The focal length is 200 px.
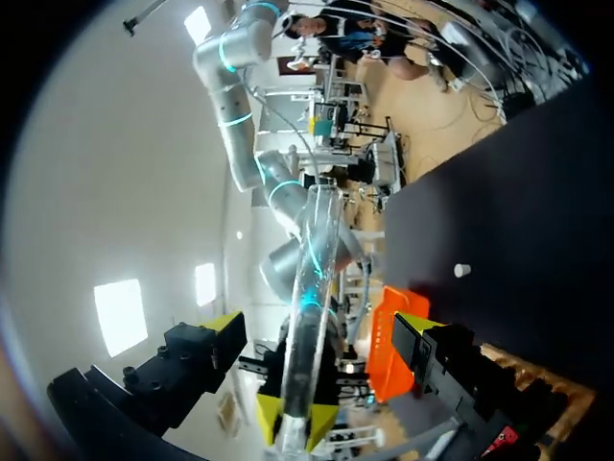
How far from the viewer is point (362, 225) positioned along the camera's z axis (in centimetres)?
363.5

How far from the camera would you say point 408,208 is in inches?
20.49

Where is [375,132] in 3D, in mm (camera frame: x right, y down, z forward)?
(872, -1627, 2662)

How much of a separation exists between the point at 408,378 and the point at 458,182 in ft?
1.488

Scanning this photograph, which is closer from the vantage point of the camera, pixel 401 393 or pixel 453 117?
pixel 401 393

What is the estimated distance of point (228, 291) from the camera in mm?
3639

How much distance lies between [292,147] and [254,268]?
3.845 meters

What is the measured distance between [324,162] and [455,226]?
7.390 ft

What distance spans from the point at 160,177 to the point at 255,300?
419.4cm

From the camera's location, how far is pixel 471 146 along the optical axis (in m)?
0.249

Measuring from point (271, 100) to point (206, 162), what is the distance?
407.4 centimetres

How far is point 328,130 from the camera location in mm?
2238

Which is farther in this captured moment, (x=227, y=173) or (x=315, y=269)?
(x=227, y=173)

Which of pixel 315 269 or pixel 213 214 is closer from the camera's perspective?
pixel 315 269

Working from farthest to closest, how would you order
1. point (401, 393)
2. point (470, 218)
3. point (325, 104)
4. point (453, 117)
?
point (325, 104), point (453, 117), point (401, 393), point (470, 218)

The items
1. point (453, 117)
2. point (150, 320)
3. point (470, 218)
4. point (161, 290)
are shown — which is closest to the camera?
point (470, 218)

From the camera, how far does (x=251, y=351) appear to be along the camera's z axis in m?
4.922

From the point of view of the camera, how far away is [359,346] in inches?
132.97

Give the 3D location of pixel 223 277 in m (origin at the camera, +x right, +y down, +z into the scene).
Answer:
(-1.799, 0.696, 3.557)

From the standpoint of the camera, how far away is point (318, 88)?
3664 mm

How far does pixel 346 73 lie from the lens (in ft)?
13.180

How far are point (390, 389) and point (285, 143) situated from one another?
618.3cm

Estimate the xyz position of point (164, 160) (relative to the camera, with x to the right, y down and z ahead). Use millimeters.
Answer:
(-1717, -896, 1682)
